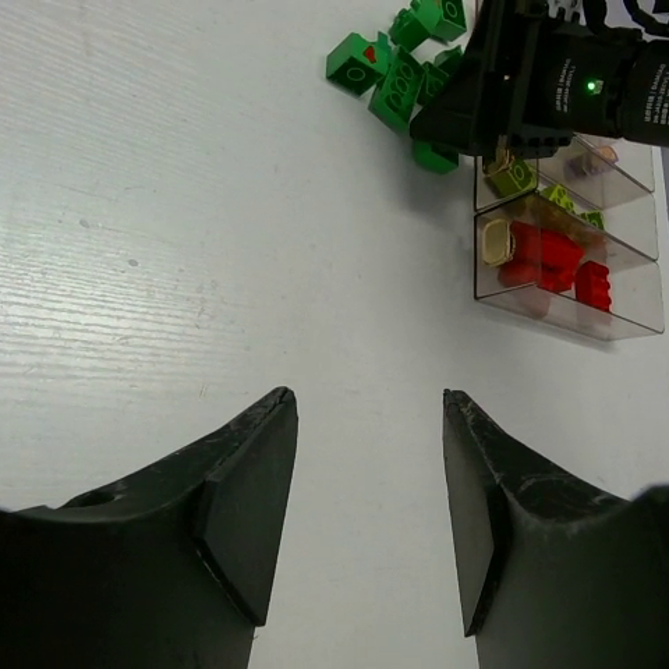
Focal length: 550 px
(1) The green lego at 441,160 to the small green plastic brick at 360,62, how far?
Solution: 0.098 m
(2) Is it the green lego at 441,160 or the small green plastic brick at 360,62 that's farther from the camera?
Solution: the green lego
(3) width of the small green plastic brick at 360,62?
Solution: 0.036 m
